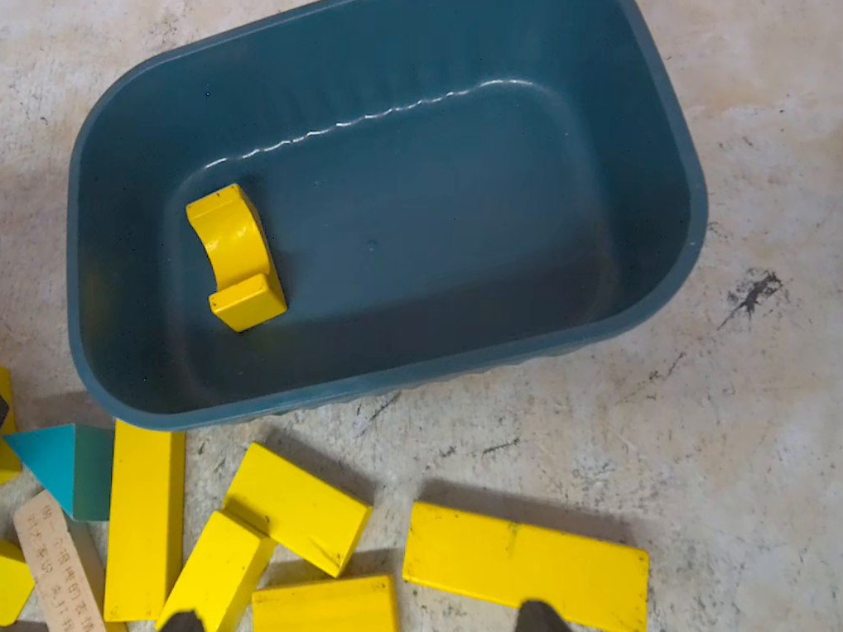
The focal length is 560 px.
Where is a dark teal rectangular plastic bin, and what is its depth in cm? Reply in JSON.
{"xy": [445, 126], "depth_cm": 28.8}
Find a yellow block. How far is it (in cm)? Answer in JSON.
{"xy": [484, 557], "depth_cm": 22.1}
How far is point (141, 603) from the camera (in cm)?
24.2
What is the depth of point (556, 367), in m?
0.250
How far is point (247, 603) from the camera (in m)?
0.246
